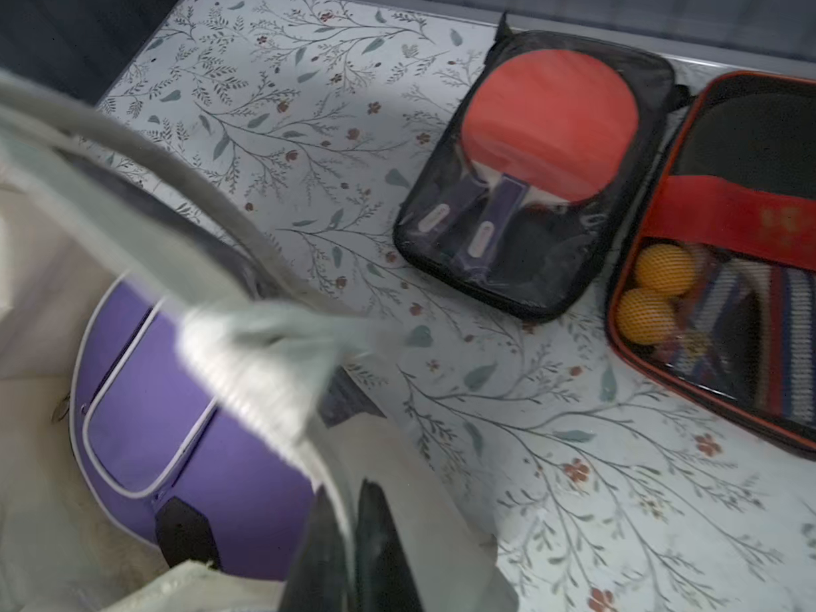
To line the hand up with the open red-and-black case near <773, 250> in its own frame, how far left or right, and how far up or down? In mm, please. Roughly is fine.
298 mm to the right, 53 mm down.

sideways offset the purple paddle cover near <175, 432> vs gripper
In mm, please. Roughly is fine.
105 mm to the left.

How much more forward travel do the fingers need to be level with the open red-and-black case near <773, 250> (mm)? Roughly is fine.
231 mm.

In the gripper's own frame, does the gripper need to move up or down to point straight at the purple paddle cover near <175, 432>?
Down.

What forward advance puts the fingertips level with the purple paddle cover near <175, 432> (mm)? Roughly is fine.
121 mm.

